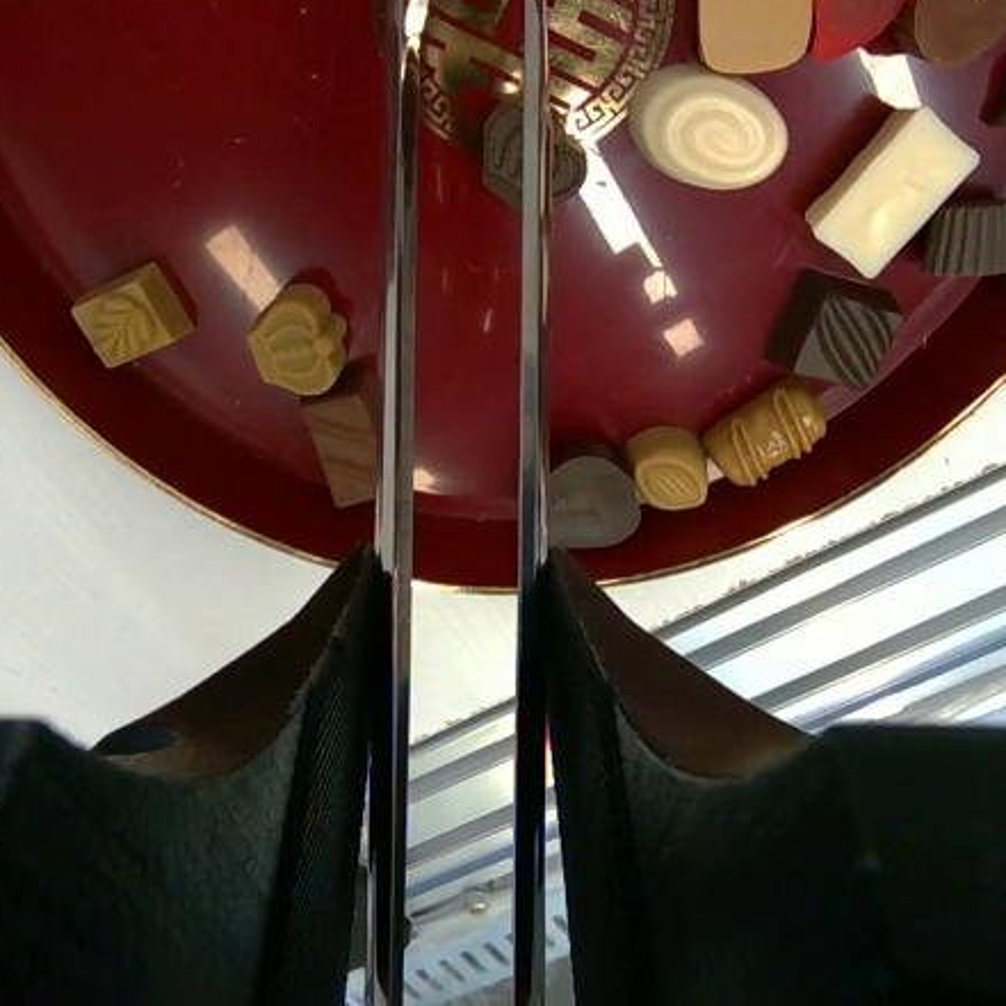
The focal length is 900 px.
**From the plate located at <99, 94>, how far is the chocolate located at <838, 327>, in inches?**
Just about 7.6 inches.

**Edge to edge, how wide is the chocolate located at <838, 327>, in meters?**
Best guess: 0.029 meters.

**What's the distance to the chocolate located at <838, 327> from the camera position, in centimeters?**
It's about 22.9 centimeters away.

